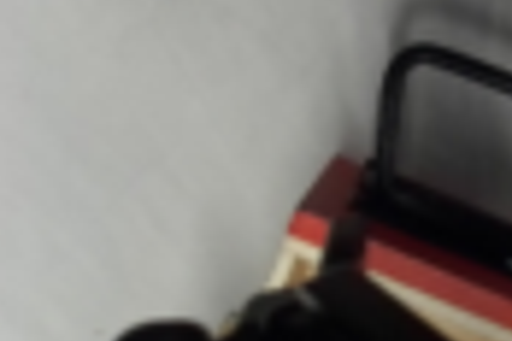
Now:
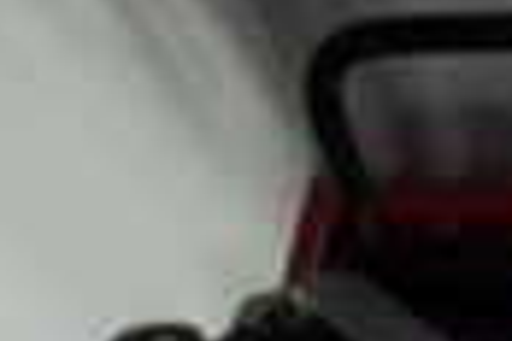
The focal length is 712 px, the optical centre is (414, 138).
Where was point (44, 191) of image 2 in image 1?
[148, 256]
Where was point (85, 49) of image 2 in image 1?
[217, 180]
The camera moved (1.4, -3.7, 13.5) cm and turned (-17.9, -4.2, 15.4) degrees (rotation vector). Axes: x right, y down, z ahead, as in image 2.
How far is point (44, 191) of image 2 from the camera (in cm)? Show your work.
Match in image 1: (148, 256)
Lens distortion: small
With the camera's turn undone = (148, 256) rotated by (17.9, 4.2, -15.4) degrees = (219, 91)
Parallax in x = 219 - 44 = 175 px
Pixels from centre = 219 - 414 = -195 px
Depth = (focal length × move right - pixels from centre × move ahead) / parallax = (712 × 1.4 - (-195) × 13.5) / 175 = (996.8 - (-2632.5)) / 175 = 3629.3 / 175 = 20.7 cm
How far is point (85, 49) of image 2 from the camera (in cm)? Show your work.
Match in image 1: (217, 180)
Lens distortion: small
With the camera's turn undone = (217, 180) rotated by (17.9, 4.2, -15.4) degrees = (257, 2)
Parallax in x = 257 - 85 = 172 px
Pixels from centre = 257 - 414 = -157 px
Depth = (focal length × move right - pixels from centre × move ahead) / parallax = (712 × 1.4 - (-157) × 13.5) / 172 = (996.8 - (-2119.5)) / 172 = 3116.3 / 172 = 18.1 cm
